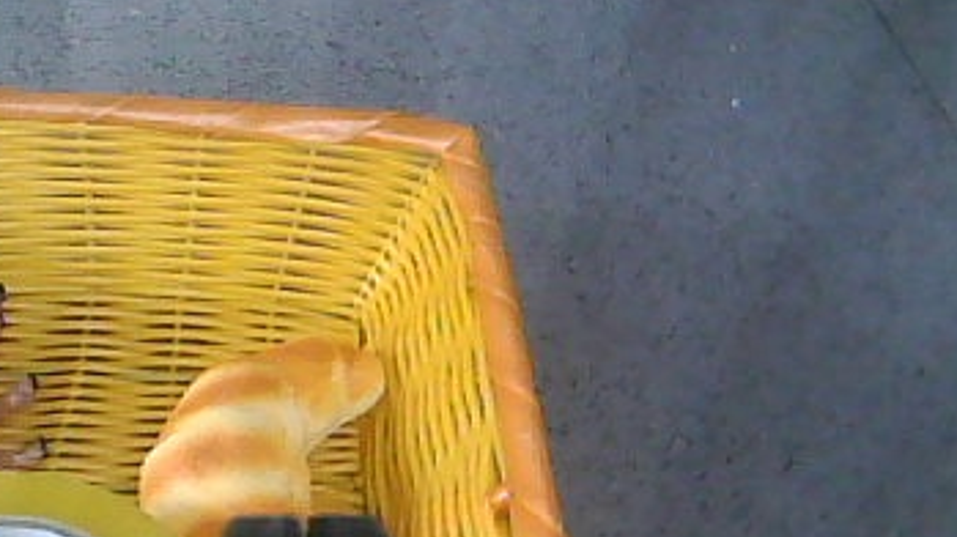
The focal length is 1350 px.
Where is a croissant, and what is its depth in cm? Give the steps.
Location: (234, 447)
Edges: (186, 395), (309, 472)
Size in pixels = sqrt((309 - 186)^2 + (472 - 395)^2) = 145 px
Physical size: about 4.4 cm
Distance from the camera = focal length * physical size / size in pixels = 1350 * 4.4 / 145 = 41.0 cm
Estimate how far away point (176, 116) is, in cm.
45.5
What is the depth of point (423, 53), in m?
0.602
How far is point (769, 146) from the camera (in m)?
0.573
